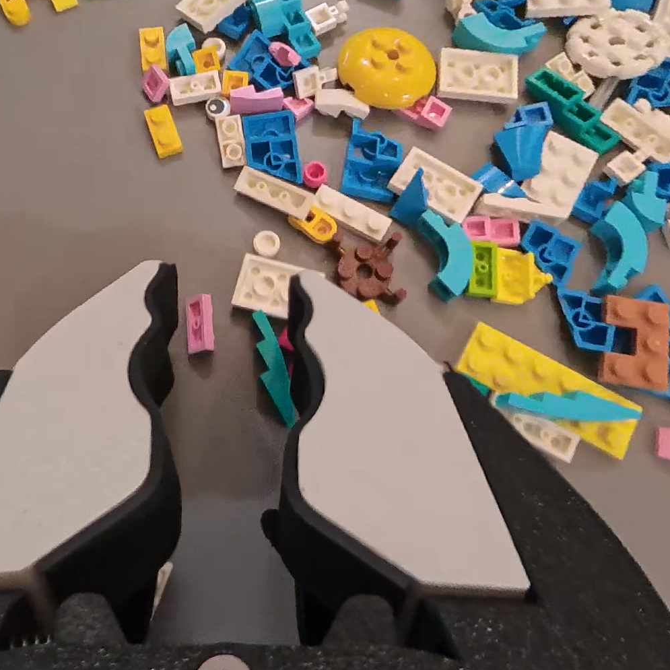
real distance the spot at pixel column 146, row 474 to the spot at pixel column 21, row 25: 0.175m
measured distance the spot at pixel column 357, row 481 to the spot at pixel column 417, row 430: 0.015m
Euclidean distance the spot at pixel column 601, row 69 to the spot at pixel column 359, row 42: 0.075m
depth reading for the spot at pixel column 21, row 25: 0.164m
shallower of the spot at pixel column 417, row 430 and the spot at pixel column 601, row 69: The spot at pixel column 417, row 430
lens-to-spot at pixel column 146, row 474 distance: 0.071m
